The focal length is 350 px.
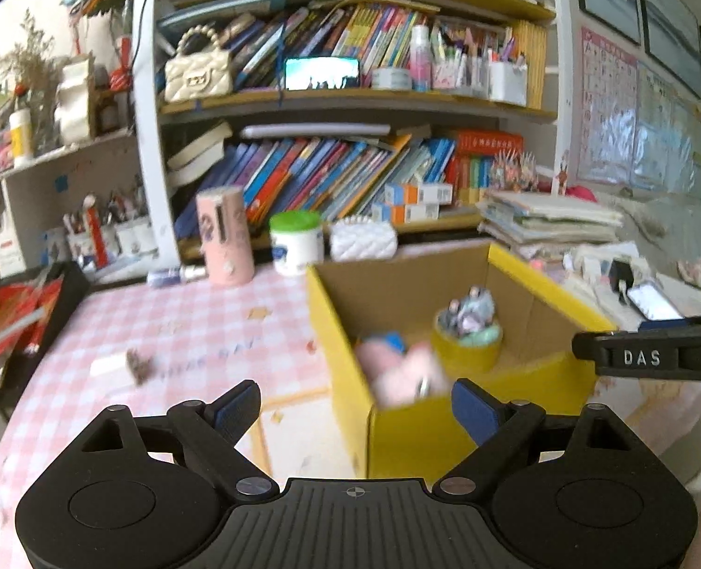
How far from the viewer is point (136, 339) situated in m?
0.449

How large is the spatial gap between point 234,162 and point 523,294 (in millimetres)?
588

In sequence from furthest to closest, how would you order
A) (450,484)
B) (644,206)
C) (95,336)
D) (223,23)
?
(644,206) → (223,23) → (95,336) → (450,484)

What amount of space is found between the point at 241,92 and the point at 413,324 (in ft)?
1.666

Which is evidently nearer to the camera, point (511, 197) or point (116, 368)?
point (116, 368)

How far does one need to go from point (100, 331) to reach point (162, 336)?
0.138 meters

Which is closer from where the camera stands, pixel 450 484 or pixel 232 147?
pixel 450 484

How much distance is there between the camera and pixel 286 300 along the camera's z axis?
1.778 feet

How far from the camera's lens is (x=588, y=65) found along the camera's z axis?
3.145ft

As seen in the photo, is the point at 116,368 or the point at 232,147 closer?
the point at 116,368

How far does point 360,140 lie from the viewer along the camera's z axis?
710mm

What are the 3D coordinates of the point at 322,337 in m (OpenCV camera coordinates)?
(-0.026, 0.050, 0.328)

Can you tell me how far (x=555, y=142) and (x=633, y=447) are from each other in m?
0.940

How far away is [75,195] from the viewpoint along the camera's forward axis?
727 millimetres

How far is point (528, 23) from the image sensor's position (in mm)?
625

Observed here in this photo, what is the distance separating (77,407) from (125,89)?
2.017 feet

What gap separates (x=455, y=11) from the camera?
61.6cm

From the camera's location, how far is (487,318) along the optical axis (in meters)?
0.383

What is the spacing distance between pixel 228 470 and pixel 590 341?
0.254 metres

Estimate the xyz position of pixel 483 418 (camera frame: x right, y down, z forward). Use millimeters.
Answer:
(45, 46, 107)

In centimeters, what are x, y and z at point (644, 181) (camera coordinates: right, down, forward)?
(157.3, -57.9, 131.9)

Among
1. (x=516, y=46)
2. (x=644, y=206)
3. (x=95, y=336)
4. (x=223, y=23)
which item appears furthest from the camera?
(x=644, y=206)

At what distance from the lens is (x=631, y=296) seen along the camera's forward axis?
473mm
